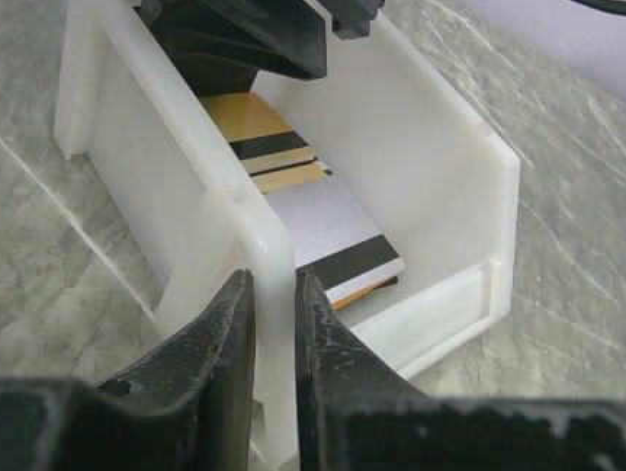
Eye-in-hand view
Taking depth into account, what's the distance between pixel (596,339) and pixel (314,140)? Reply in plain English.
The straight-line distance between pixel (596,339) and pixel (314,140) is 17.5 cm.
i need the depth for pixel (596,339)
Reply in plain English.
The camera is separated from pixel (596,339) by 29.1 cm.
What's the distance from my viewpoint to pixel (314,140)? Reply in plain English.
Pixel (314,140) has a depth from the camera of 26.2 cm.
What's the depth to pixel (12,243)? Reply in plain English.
The depth of pixel (12,243) is 19.3 cm.
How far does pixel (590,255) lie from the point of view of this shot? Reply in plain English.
Pixel (590,255) is at a depth of 33.8 cm.
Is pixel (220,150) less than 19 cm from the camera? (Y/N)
Y.
